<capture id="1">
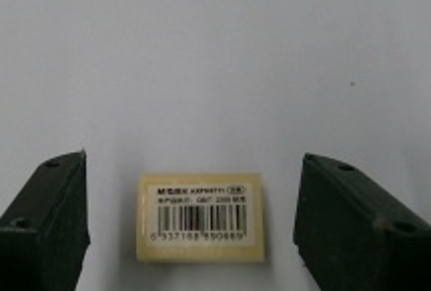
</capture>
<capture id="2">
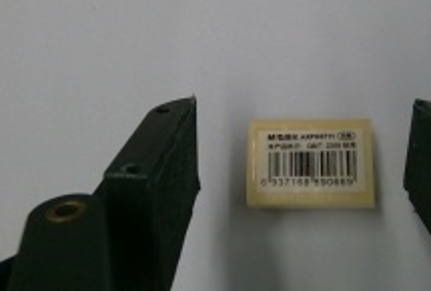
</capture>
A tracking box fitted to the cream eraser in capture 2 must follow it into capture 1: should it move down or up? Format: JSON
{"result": "down"}
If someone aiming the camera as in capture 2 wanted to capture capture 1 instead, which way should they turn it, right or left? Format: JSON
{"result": "right"}
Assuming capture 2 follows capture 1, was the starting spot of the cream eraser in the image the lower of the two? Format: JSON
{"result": "yes"}
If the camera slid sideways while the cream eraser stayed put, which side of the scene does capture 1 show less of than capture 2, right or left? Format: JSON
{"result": "left"}
